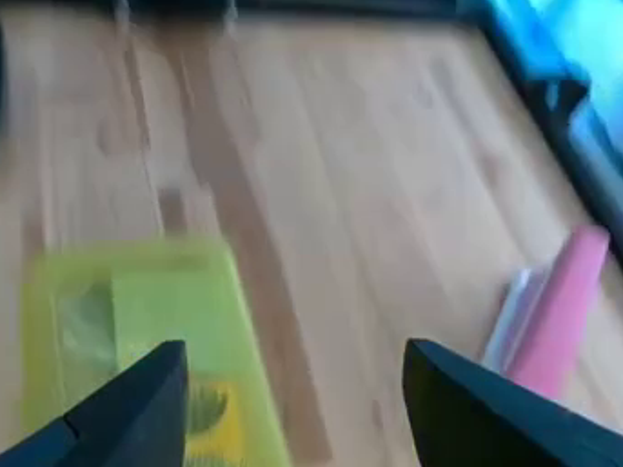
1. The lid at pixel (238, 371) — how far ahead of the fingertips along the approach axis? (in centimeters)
approximately 25.5 centimeters
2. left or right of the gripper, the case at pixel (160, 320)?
left
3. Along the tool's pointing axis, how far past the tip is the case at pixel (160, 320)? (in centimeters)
approximately 26.5 centimeters
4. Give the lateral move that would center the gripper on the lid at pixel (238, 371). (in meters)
left 0.018 meters
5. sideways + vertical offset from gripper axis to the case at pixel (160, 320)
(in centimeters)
left 7.2 centimeters / down 12.1 centimeters
